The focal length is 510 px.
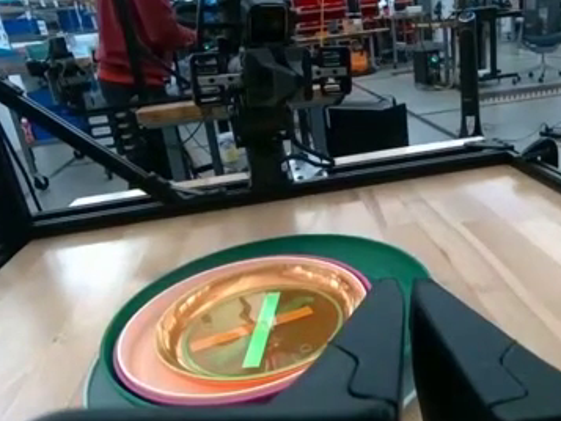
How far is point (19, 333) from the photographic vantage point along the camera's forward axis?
20.21 inches

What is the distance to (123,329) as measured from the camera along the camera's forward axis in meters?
0.407

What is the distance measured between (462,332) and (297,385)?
29mm

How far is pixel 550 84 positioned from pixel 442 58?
1009 millimetres

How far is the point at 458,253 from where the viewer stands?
513 mm

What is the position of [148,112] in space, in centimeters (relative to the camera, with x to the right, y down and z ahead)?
(-51.6, -39.1, 213.7)

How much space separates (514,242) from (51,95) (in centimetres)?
247.4

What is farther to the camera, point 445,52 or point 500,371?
point 445,52

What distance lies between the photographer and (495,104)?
425.7 cm

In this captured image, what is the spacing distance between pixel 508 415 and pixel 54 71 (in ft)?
8.745

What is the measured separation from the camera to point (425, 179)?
73.8 cm

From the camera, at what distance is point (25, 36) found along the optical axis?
175.64 inches

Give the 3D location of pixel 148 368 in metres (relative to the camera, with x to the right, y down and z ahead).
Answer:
(-0.089, 0.109, 0.360)

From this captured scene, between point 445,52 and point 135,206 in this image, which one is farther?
point 445,52

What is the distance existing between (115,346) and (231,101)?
1.067 feet

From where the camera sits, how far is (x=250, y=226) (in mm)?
677

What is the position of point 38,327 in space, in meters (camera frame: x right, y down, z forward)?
(-0.228, 0.113, 0.517)

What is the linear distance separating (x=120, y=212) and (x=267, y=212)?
0.702 feet

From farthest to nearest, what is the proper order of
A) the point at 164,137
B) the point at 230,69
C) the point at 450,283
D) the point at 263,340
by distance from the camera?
the point at 164,137
the point at 230,69
the point at 450,283
the point at 263,340

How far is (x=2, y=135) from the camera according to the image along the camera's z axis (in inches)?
29.18

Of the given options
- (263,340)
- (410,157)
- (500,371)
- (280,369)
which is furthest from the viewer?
(410,157)

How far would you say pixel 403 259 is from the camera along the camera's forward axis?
0.432m

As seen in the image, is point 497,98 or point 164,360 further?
point 497,98
